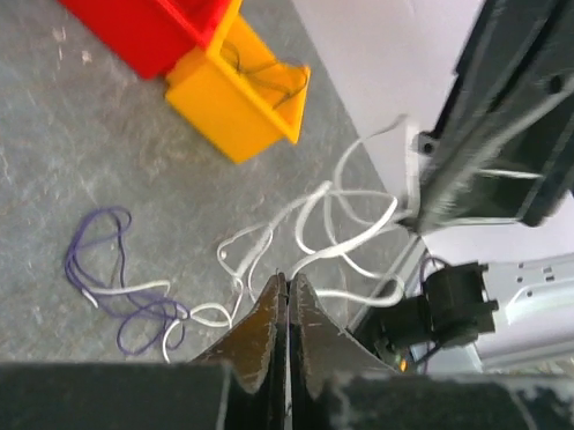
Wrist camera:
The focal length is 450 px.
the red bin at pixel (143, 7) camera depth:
37 cm
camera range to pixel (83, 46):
38 cm
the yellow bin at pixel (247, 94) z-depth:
41 cm
